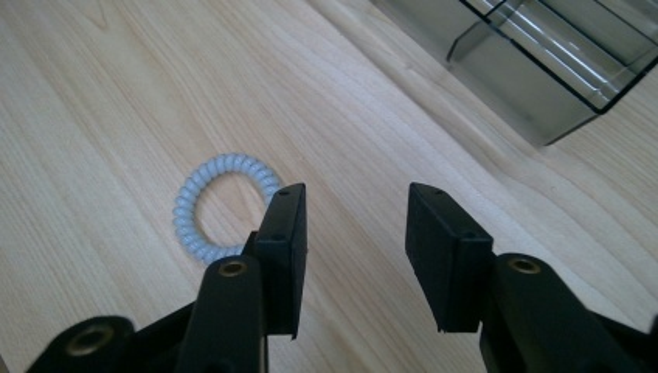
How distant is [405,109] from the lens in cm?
17.0

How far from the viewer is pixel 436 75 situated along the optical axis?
0.572ft

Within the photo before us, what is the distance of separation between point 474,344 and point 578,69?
0.469ft

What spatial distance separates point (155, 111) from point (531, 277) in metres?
0.18

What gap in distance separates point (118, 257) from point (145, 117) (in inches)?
2.81

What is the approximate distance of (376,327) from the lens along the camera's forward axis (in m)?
0.14

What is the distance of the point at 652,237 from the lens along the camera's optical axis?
0.15 m

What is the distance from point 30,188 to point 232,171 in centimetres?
10.2

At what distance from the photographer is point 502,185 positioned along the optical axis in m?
0.16

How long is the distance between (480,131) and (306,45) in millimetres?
101

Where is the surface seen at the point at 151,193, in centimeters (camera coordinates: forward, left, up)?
(16.4, 8.7, -0.4)

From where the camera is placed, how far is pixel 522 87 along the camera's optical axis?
138mm

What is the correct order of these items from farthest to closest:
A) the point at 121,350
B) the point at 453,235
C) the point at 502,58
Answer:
1. the point at 502,58
2. the point at 453,235
3. the point at 121,350

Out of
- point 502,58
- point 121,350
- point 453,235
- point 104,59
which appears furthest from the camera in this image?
point 104,59

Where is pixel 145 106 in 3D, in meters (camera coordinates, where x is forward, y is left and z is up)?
(0.177, 0.096, 0.042)

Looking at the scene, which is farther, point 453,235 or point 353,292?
point 353,292

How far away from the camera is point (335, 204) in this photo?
16.0 centimetres

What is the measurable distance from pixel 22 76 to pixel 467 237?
0.24 meters

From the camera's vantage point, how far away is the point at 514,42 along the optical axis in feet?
0.41

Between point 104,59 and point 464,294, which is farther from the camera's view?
point 104,59

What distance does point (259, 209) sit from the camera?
16.0 cm

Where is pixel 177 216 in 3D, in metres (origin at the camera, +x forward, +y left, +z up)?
(0.155, 0.070, -0.014)

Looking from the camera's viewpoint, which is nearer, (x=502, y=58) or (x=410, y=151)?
(x=502, y=58)
